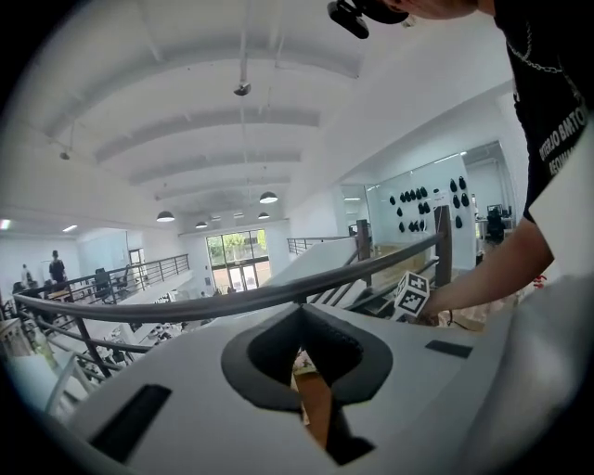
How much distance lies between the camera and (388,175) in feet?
10.399

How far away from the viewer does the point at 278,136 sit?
121.28 inches

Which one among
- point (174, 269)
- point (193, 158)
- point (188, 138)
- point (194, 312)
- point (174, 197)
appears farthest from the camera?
point (174, 269)

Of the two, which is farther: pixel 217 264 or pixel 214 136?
pixel 217 264

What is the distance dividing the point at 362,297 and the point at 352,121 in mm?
2940

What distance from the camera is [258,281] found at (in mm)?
6646

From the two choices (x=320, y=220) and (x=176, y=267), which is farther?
(x=176, y=267)

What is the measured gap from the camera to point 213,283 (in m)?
6.210

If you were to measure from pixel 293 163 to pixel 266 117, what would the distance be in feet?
6.749

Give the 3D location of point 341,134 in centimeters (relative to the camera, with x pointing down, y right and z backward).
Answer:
(-191.2, 79.9, -224.0)

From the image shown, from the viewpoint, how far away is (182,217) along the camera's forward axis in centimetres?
530.6

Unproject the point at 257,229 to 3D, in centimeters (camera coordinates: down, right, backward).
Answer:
(-32.2, -190.5, -637.3)

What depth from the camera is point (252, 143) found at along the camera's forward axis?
3.123m

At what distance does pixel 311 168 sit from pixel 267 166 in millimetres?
1542

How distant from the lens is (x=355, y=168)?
2.214m

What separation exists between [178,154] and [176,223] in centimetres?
390.9

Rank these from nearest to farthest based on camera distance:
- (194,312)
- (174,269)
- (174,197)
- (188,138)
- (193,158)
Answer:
(194,312) < (188,138) < (193,158) < (174,197) < (174,269)

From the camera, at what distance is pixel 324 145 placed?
2819 millimetres

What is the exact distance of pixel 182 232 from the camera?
536.2 centimetres

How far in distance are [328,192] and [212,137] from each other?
308.4 centimetres

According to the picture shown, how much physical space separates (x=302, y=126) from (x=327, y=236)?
9.416ft

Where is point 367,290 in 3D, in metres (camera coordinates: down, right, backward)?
(0.954, 1.199, -2.224)

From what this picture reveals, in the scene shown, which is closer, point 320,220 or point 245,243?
point 320,220
